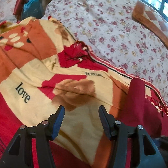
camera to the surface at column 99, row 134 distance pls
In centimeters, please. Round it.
12 centimeters.
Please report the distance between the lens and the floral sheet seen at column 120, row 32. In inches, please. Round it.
12 inches.
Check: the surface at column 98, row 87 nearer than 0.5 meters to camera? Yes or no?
Yes.
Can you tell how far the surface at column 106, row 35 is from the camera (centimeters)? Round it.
32 centimeters.
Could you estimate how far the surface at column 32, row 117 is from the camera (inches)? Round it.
5 inches.
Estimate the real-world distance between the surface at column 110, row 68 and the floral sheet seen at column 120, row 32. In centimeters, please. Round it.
21 centimeters.
